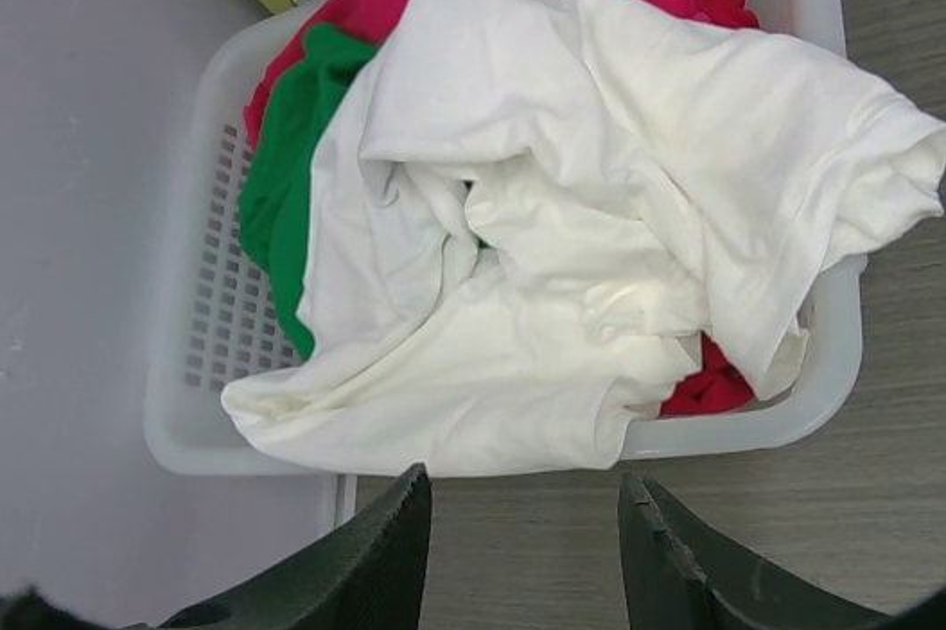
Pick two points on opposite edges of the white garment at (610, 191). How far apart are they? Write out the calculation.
Actual size ~ 18.5 cm
Edge pixels: (537, 469), (659, 11)
Size in the image = sqrt((659 - 537)**2 + (469 - 11)**2) = 474 px
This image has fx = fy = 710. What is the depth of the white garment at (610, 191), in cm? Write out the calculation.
Distance = focal length * actual size / size in the image = 710 * 18.5 / 474 = 27.7 cm
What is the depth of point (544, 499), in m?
0.38
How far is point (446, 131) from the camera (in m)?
0.26
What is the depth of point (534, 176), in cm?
26.4
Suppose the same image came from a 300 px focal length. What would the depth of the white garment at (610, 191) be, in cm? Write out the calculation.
Distance = focal length * actual size / size in the image = 300 * 18.5 / 474 = 11.7 cm
